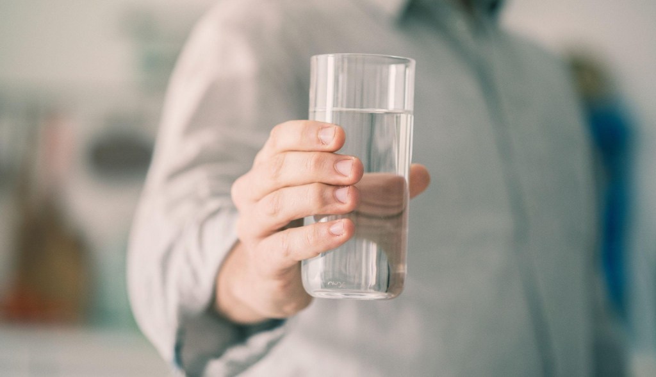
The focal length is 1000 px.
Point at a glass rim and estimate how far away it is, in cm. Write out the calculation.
Location: (365, 55)
Endpoints: (312, 55), (414, 59)
Size in pixels = sqrt((414 - 312)**2 + (59 - 55)**2) = 102 px
Real size ~ 6.2 cm
Depth = focal length * real size / size in pixels = 1000 * 6.2 / 102 = 60.8 cm
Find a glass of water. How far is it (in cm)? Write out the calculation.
Location: (382, 180)
Endpoints: (364, 298), (369, 56)
Size in pixels = sqrt((369 - 364)**2 + (298 - 56)**2) = 242 px
Real size ~ 14.6 cm
Depth = focal length * real size / size in pixels = 1000 * 14.6 / 242 = 60.3 cm
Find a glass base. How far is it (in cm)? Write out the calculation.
Location: (353, 295)
Endpoints: (309, 293), (398, 295)
Size in pixels = sqrt((398 - 309)**2 + (295 - 293)**2) = 89 px
Real size ~ 5.3 cm
Depth = focal length * real size / size in pixels = 1000 * 5.3 / 89 = 59.6 cm
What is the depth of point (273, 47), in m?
0.894
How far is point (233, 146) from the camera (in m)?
0.829
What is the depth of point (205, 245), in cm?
71.7
